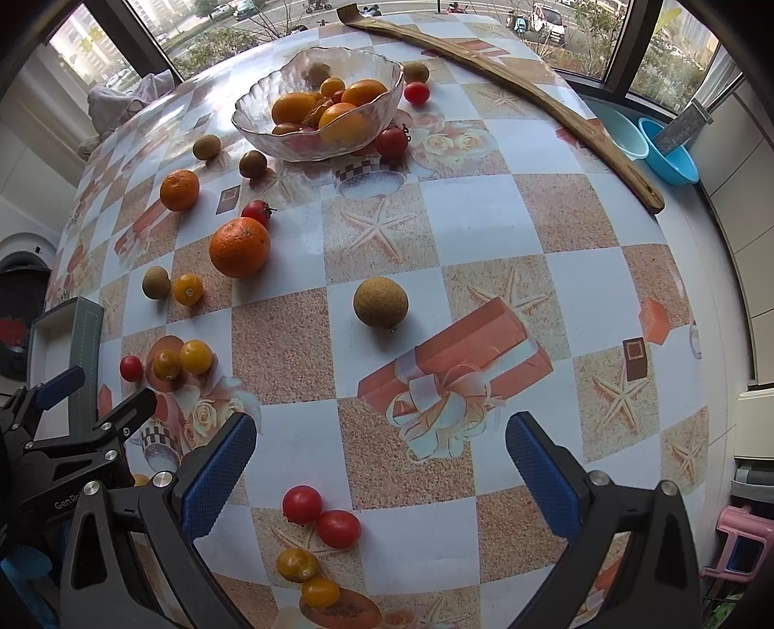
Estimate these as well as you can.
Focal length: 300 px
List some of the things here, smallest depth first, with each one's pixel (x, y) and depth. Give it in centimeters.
- yellow cherry tomato: [297, 565]; 12.0 cm
- red cherry tomato: [338, 529]; 12.2 cm
- red cherry tomato: [302, 504]; 12.7 cm
- clear glass bowl: [353, 130]; 15.2 cm
- yellow cherry tomato: [196, 357]; 15.4 cm
- red cherry tomato: [131, 367]; 16.3 cm
- yellow cherry tomato: [187, 289]; 16.5 cm
- red cherry tomato: [392, 142]; 16.9 cm
- red cherry tomato: [259, 210]; 17.1 cm
- red cherry tomato: [417, 93]; 18.1 cm
- yellow cherry tomato: [331, 85]; 18.4 cm

